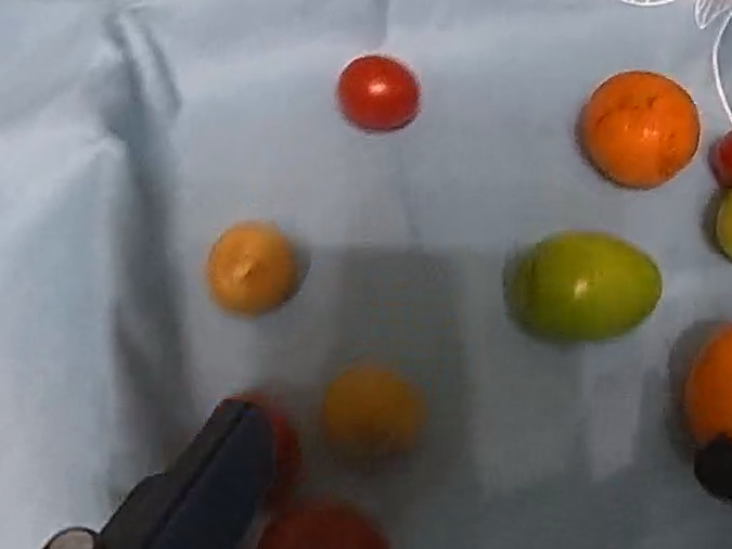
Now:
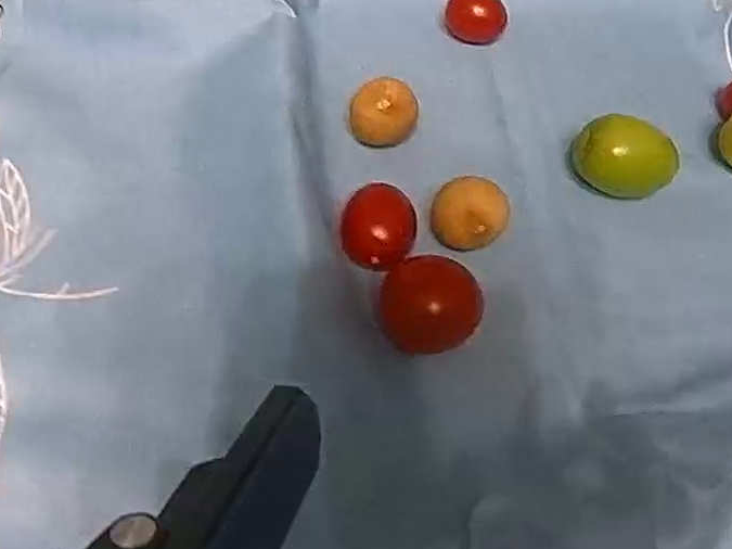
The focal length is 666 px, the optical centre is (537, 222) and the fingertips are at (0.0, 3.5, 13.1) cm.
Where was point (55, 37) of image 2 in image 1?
out of view
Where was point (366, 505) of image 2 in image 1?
out of view
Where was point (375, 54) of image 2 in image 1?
[248, 171]
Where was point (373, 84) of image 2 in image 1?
[231, 236]
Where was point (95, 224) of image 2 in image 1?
out of view
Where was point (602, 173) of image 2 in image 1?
[556, 318]
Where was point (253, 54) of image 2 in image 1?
[80, 211]
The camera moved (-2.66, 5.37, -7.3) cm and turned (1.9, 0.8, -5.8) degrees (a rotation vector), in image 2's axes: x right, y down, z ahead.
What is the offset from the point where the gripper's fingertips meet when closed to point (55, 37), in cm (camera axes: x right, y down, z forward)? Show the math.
Match in image 1: out of view, so can't triangulate
Depth ≈ 22.2 cm
Right of the camera ≈ -20.7 cm
Down from the camera ≈ -8.0 cm
From the fingertips = (right, down, depth) − fingertips = (-20.7, -8.0, 22.2) − (0.0, 3.5, 13.1) = (-20.7, -11.5, 9.1) cm
Between the fingers? no
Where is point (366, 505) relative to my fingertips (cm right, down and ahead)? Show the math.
Match in image 1: out of view, so can't triangulate
Depth ≈ 16.8 cm
Right of the camera ≈ -4.8 cm
Down from the camera ≈ 7.8 cm
From the fingertips = (right, down, depth) − fingertips = (-4.8, 7.8, 16.8) − (0.0, 3.5, 13.1) = (-4.8, 4.3, 3.7) cm
Between the fingers? no
